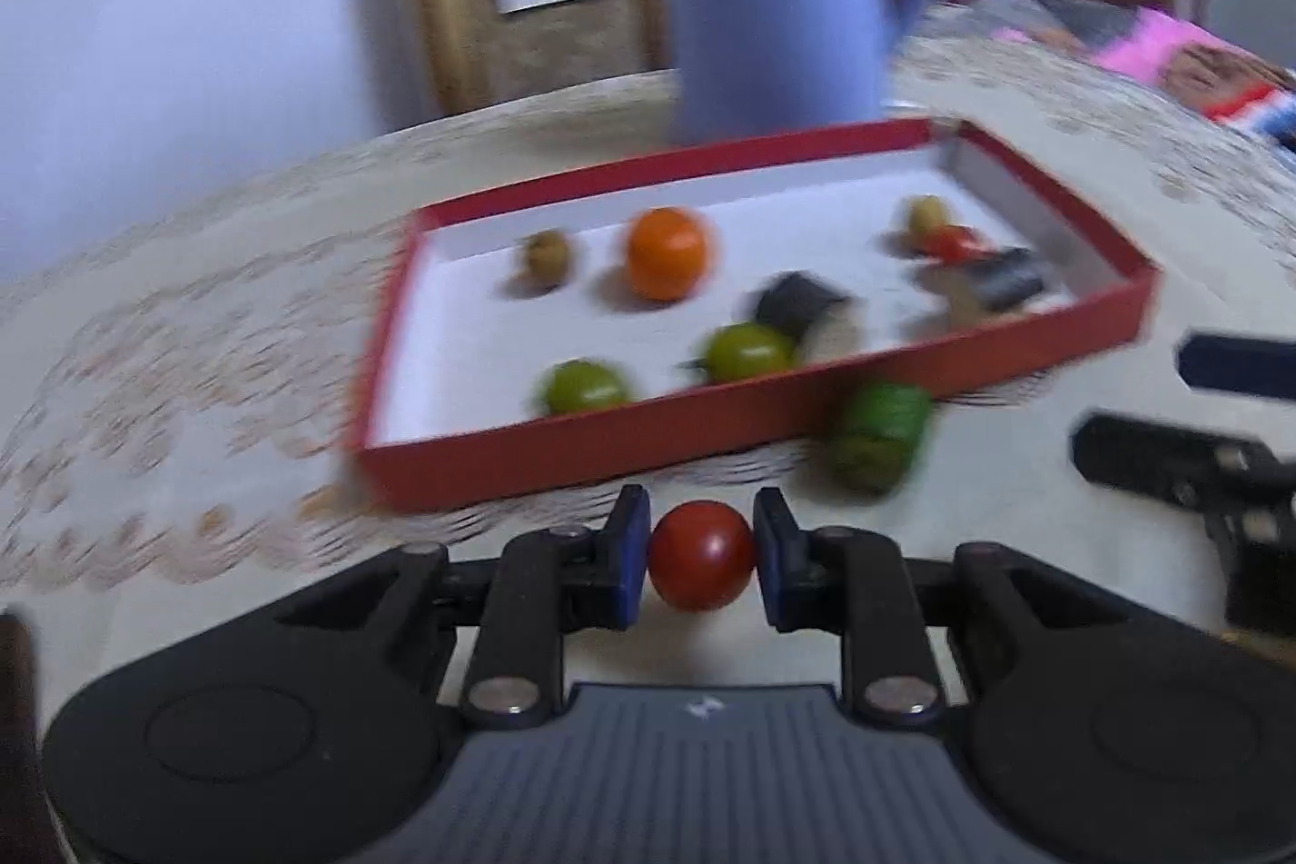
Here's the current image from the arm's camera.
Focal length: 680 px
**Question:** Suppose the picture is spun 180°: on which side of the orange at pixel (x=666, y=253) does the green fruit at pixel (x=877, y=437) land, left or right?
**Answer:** Left.

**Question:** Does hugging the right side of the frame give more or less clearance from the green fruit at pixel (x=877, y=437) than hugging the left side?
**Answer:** Less.

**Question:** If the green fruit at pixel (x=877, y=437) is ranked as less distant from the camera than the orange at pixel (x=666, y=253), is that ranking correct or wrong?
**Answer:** Correct.

